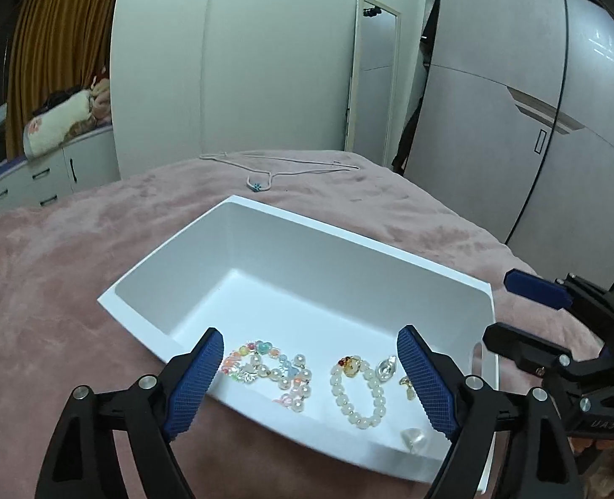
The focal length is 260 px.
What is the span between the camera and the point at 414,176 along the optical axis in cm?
168.1

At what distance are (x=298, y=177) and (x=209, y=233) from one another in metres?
0.312

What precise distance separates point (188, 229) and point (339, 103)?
1369 mm

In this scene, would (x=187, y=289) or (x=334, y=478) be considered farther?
(x=187, y=289)

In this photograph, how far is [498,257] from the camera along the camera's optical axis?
13.87 inches

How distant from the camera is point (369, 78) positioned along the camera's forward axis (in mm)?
1268

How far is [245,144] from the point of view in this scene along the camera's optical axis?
115.6 cm

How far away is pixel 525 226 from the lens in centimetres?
107.7

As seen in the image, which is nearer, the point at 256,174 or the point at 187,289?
the point at 187,289

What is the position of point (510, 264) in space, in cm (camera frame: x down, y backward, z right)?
(2.1, -33.6, 34.2)

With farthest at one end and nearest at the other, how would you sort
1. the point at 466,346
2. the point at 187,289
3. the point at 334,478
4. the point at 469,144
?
the point at 469,144
the point at 187,289
the point at 466,346
the point at 334,478

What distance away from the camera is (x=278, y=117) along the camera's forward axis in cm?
116.3

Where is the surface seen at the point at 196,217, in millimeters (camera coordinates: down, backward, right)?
(-51, -373, -170)

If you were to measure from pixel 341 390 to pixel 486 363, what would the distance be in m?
0.130

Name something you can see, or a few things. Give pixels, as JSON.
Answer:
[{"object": "multicoloured bead bracelet", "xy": [270, 369]}, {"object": "white bead bracelet", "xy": [358, 389]}]

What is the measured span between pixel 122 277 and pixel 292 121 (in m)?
1.258

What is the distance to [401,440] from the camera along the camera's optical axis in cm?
17.2

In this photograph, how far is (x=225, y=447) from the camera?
0.154 meters
